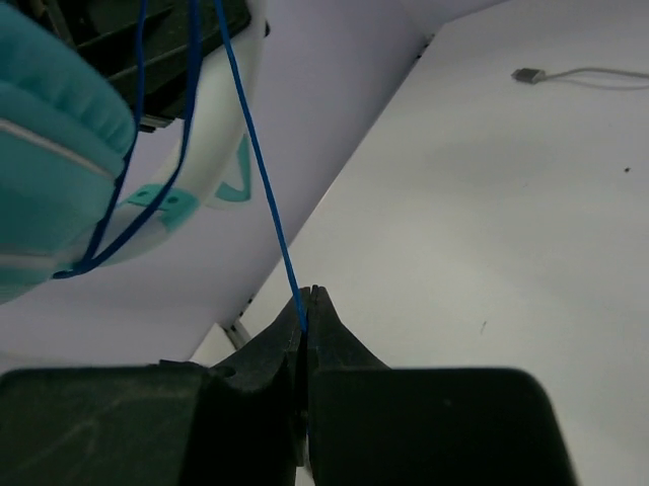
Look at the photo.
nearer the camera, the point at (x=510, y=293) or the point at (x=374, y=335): point at (x=510, y=293)
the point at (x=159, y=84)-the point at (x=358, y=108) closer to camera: point at (x=159, y=84)
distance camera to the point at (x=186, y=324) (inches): 30
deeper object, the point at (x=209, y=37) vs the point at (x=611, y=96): point at (x=611, y=96)
